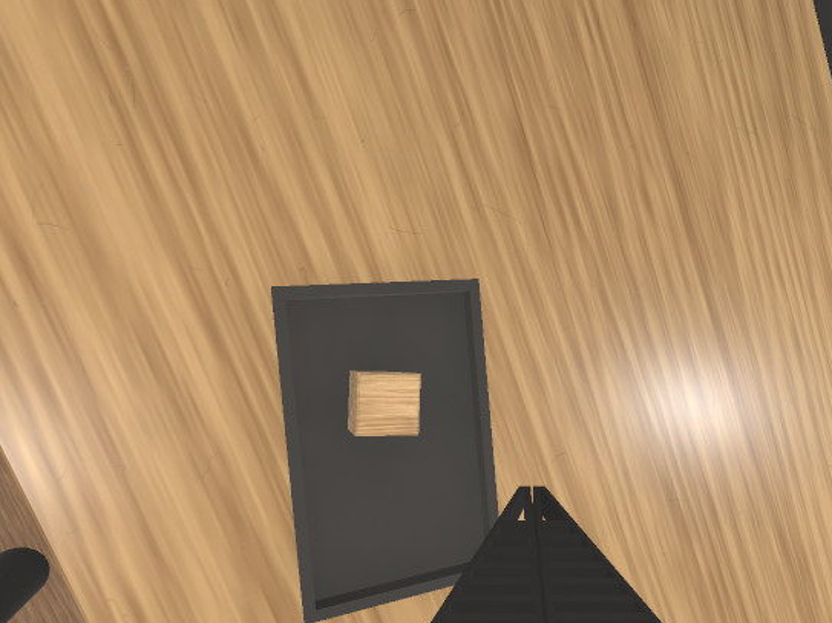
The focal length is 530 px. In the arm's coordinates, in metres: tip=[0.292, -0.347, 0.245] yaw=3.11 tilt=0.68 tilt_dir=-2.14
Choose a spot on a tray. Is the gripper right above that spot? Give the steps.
Tray: pixel (385, 487)
Going straight down, the gripper lands at: (401, 426)
Offset right in the picture ≈ -0.003 m
Offset up in the picture ≈ -0.041 m
Picture right, in the arm's axes = (cos(yaw), sin(yaw)) = (cos(3.11), sin(3.11)) = (-1.000, 0.032)
Picture up, in the arm's axes = (-sin(yaw), cos(yaw)) = (-0.032, -1.000)
Move = offset right * picture right + offset up * picture up = -0.003 * (-1.000, 0.032) + (-0.041) * (-0.032, -1.000) = (0.004, 0.041) m
New position = tip + move = (0.292, -0.347) + (0.004, 0.041) = (0.296, -0.306) m
Length of the move = sqrt(0.004^2 + 0.041^2) = 0.041 m
Lined up (within 0.02 m)? 0.041 >= 0.02, so no
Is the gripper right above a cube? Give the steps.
Cube: pixel (383, 403)
Going straight down, the gripper lands at: (401, 426)
Offset right in the picture ≈ -0.010 m
Offset up in the picture ≈ 0.014 m
Picture right, in the arm's axes = (cos(yaw), sin(yaw)) = (cos(3.11), sin(3.11)) = (-1.000, 0.032)
Picture up, in the arm's axes = (-sin(yaw), cos(yaw)) = (-0.032, -1.000)
Move = offset right * picture right + offset up * picture up = -0.010 * (-1.000, 0.032) + 0.014 * (-0.032, -1.000) = (0.010, -0.014) m
New position = tip + move = (0.292, -0.347) + (0.010, -0.014) = (0.302, -0.361) m
Length of the move = sqrt(0.010^2 + (-0.014)^2) = 0.017 m
Lined up (within 0.02 m)? 0.017 < 0.02, so yes
